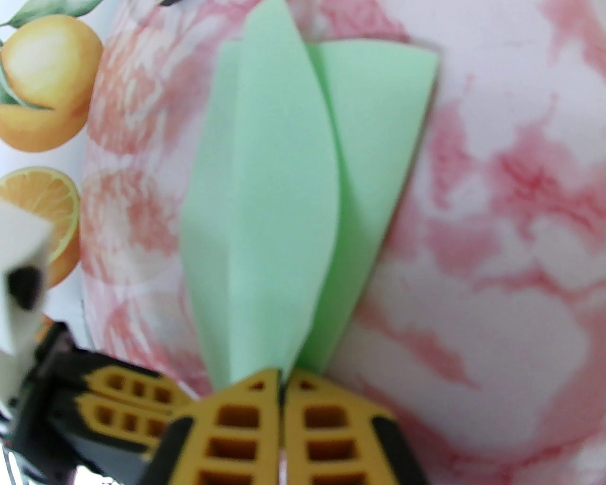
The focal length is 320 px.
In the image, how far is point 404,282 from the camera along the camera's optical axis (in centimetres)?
7.2

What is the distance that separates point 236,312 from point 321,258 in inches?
1.50

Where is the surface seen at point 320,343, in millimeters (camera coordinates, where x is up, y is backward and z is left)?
(-28, -86, -5)

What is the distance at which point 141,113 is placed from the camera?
0.630 feet

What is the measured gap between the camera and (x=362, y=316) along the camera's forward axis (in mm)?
81

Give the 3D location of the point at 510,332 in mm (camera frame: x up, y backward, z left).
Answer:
(-19, -54, -44)

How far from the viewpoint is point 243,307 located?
9.8 centimetres

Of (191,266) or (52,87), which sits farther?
(52,87)

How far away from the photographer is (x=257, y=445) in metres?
0.057

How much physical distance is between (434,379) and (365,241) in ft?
0.127

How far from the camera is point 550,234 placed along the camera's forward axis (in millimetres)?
47

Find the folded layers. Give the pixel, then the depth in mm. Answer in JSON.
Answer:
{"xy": [275, 188], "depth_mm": 87}

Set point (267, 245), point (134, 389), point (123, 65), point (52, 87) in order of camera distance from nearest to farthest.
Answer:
point (267, 245) → point (134, 389) → point (123, 65) → point (52, 87)

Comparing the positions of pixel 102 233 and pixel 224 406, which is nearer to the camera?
pixel 224 406

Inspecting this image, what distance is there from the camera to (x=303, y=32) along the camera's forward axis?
0.281ft

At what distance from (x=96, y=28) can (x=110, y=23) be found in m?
0.030

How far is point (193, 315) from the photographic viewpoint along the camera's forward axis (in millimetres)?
144

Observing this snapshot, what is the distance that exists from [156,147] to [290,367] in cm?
15.0
